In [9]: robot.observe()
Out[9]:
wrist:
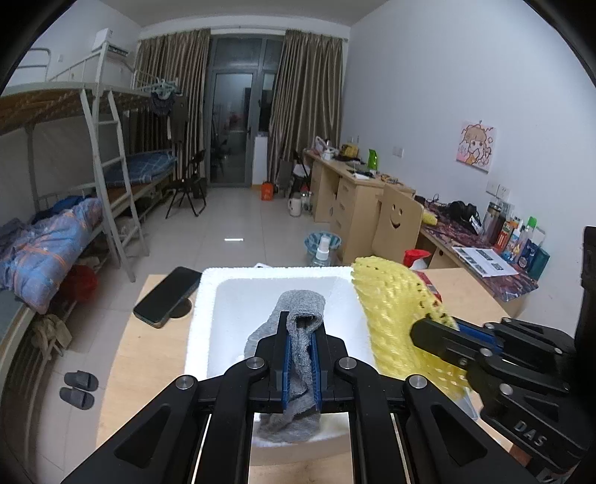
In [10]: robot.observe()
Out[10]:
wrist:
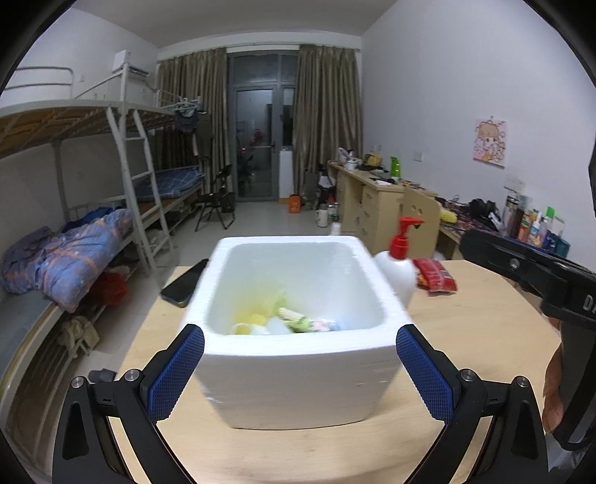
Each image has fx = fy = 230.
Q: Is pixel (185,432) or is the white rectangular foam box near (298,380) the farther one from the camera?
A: pixel (185,432)
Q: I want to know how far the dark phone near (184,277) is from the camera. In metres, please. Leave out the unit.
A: 0.46
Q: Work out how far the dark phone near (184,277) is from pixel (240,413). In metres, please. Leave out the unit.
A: 0.36
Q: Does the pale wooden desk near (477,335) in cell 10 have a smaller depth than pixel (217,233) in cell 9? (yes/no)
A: yes
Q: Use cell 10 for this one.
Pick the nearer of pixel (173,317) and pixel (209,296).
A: pixel (209,296)
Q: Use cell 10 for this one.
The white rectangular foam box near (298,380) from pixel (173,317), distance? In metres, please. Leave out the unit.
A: 0.32
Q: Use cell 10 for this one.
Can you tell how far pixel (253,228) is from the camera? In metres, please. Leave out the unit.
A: 2.73
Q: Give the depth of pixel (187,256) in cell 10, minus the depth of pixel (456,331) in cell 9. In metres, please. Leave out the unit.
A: 1.98
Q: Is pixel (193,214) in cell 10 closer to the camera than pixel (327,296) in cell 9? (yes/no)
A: no
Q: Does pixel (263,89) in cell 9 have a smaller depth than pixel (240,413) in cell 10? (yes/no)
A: no
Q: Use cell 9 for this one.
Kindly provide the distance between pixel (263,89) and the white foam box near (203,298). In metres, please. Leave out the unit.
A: 3.73
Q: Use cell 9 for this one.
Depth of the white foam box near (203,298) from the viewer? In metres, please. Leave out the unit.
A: 0.20
